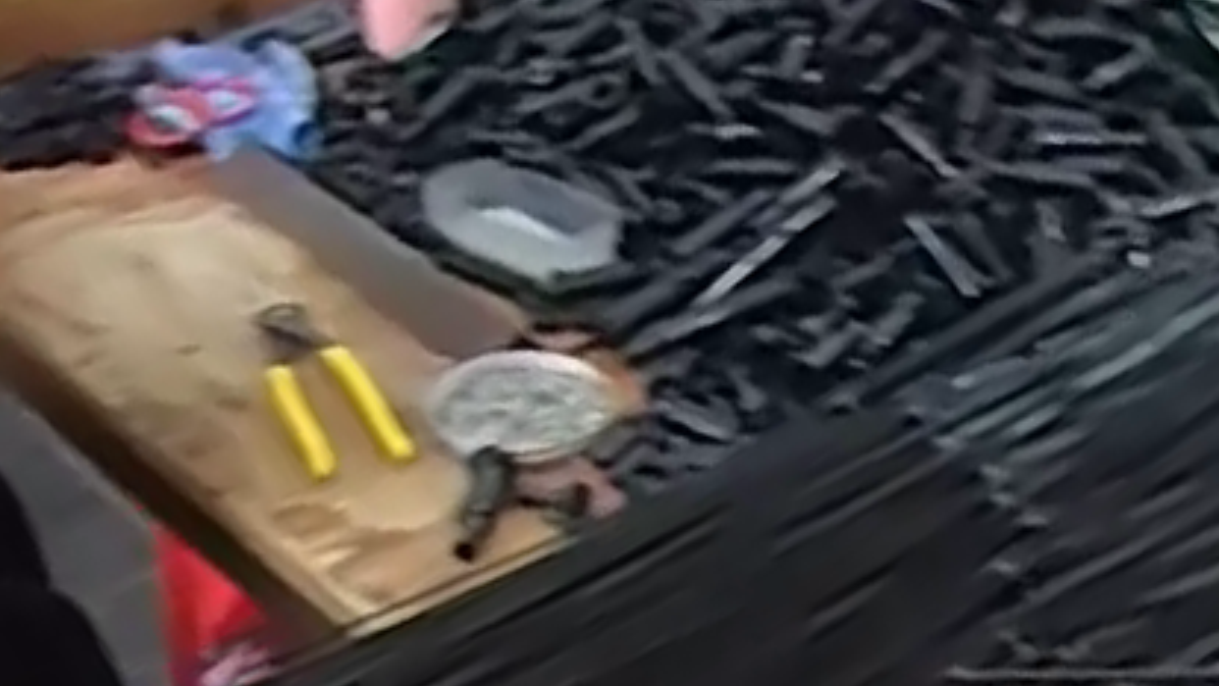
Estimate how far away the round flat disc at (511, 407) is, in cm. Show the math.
Opposite edges: (425, 403), (621, 410)
Actual size across the line of sight ≈ 10.1 cm
Size in pixels = √((621 - 425)² + (410 - 403)²) = 196 px
Focal length ≈ 1790 px
Distance from the camera = focal length · actual size / size in pixels = 1790 · 10.1 / 196 = 92.2 cm
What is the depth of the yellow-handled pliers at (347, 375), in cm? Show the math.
Opposite edges: (294, 303), (391, 464)
Actual size across the line of sight ≈ 9.7 cm
Size in pixels = √((391 - 294)² + (464 - 303)²) = 188 px
Distance from the camera = focal length · actual size / size in pixels = 1790 · 9.7 / 188 = 92.4 cm
